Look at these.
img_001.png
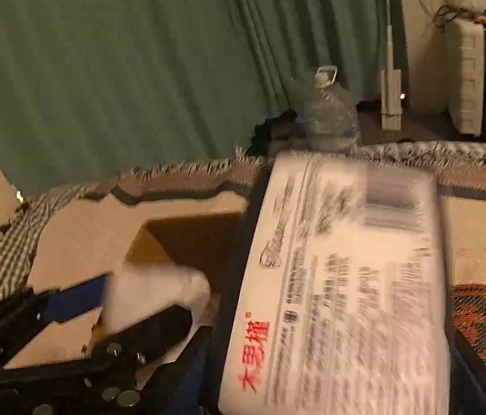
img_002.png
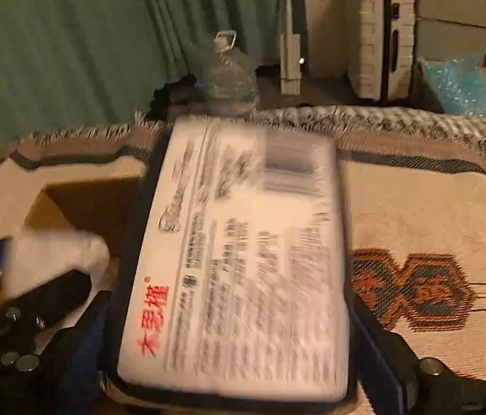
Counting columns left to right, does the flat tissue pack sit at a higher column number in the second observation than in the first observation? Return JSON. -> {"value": "no"}
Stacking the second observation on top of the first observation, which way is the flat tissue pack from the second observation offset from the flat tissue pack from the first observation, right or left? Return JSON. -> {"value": "left"}
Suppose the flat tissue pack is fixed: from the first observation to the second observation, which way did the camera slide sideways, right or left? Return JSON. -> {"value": "right"}
